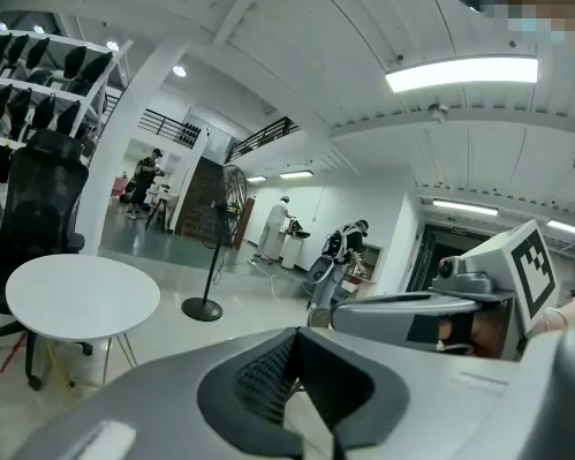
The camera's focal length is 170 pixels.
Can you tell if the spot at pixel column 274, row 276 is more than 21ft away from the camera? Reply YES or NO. NO
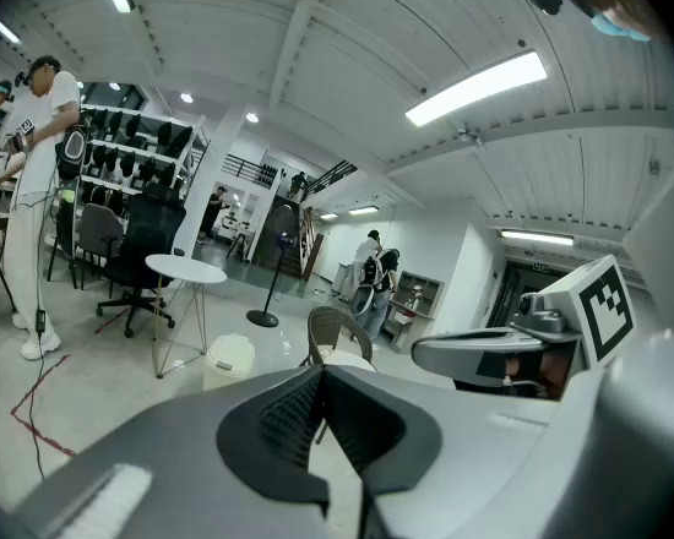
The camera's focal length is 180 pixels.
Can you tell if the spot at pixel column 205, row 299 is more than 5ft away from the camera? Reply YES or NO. YES
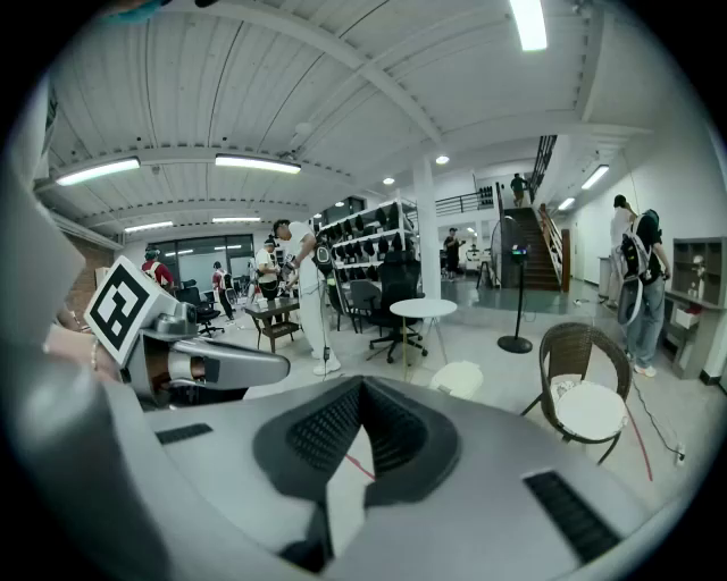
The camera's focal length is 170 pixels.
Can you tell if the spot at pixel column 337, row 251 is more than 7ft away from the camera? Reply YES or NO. YES
